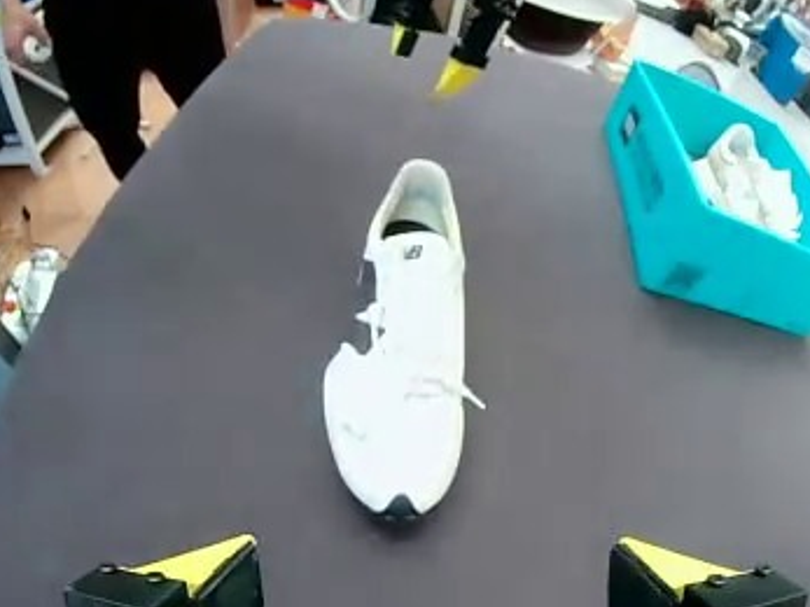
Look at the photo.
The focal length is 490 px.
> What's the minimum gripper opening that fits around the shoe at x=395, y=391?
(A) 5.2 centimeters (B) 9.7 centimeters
(B)
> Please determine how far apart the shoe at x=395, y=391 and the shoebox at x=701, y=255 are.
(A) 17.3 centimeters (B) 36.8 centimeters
(B)
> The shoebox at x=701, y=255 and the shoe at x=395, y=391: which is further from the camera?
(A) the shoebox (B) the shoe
(A)
